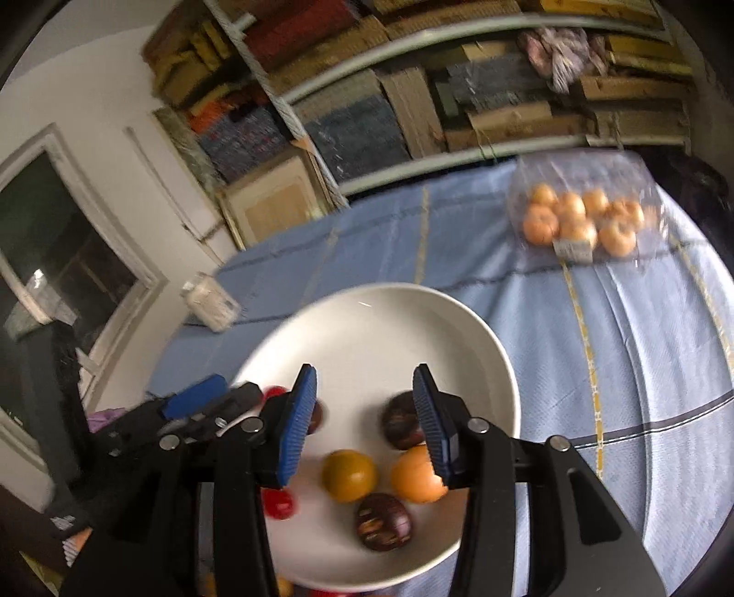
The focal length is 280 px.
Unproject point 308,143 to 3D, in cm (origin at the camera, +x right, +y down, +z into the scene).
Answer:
(-23.8, -69.2, 107.6)

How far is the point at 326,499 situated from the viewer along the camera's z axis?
0.559 feet

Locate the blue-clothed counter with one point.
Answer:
(620, 368)

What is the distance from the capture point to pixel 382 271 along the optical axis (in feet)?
1.107

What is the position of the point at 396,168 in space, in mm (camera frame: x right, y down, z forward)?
(149, -585, 1131)

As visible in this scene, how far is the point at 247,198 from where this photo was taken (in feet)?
4.201

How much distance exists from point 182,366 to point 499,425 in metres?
0.472

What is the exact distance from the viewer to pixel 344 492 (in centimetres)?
14.6

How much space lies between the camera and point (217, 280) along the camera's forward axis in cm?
58.5

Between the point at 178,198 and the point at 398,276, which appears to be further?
the point at 178,198

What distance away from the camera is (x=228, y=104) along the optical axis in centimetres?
112.6

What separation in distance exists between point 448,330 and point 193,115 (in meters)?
1.738

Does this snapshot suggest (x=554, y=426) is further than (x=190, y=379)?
No

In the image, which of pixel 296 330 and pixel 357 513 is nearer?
pixel 357 513

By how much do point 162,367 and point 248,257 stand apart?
0.983 ft

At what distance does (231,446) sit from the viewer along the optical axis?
0.211 feet

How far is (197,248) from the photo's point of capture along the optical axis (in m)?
1.309

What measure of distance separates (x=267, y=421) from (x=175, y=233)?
1507 mm
